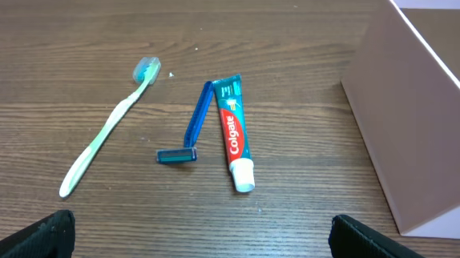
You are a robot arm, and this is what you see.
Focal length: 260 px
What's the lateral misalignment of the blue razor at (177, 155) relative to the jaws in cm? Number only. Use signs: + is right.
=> -2.5
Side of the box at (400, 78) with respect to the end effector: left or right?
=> right
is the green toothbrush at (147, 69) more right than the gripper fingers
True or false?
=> False
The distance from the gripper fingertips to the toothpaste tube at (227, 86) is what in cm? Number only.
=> 21.8
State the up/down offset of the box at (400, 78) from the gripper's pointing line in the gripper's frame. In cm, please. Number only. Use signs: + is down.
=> -1.9
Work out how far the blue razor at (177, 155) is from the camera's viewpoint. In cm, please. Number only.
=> 24.0
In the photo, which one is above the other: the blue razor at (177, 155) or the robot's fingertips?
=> The blue razor at (177, 155)
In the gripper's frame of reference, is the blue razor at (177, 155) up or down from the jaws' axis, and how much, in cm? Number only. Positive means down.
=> 5.4
